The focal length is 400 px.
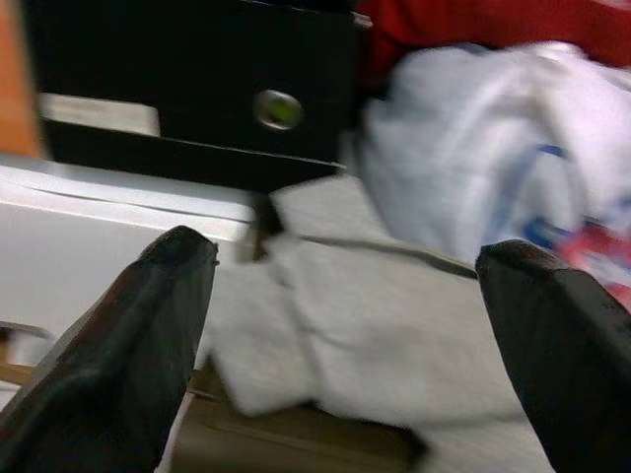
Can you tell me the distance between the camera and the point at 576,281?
0.072m

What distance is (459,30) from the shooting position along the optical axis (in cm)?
32.6

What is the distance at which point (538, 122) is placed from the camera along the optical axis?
256 millimetres

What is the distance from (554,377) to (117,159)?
27.9 centimetres

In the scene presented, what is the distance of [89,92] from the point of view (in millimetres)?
250

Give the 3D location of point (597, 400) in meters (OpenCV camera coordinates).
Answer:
(0.043, 0.026, 0.062)

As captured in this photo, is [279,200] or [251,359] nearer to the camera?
[251,359]

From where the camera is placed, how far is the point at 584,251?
0.808 feet

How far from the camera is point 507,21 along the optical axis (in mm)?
308

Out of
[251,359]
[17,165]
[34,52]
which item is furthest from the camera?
[17,165]

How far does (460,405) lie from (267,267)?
0.110 metres

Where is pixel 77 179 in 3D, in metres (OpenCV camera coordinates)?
(-0.174, -0.040, 0.294)

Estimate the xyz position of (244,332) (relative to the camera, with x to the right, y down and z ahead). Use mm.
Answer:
(-33, 46, 188)

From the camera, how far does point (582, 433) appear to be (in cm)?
6.6

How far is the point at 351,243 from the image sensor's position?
0.736ft

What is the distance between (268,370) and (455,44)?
0.304 m

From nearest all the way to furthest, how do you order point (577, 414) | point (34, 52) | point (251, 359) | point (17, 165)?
point (577, 414), point (251, 359), point (34, 52), point (17, 165)

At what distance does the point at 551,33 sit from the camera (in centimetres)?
30.1

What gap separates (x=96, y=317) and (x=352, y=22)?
0.212 meters

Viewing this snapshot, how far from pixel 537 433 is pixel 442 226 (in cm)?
19.2

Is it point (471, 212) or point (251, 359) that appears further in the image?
point (471, 212)

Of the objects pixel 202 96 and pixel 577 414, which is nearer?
pixel 577 414

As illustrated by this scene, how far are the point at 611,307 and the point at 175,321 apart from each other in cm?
7.5
